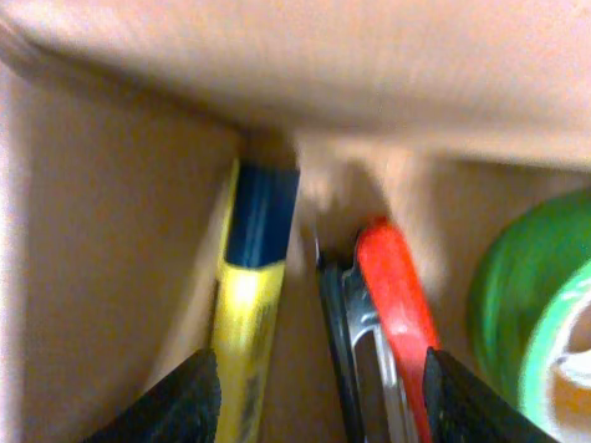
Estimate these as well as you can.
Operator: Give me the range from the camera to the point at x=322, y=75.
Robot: 14.2 cm.
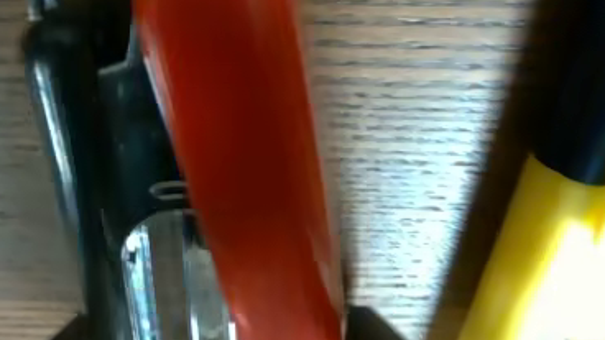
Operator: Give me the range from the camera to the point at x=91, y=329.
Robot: 7.5 cm.
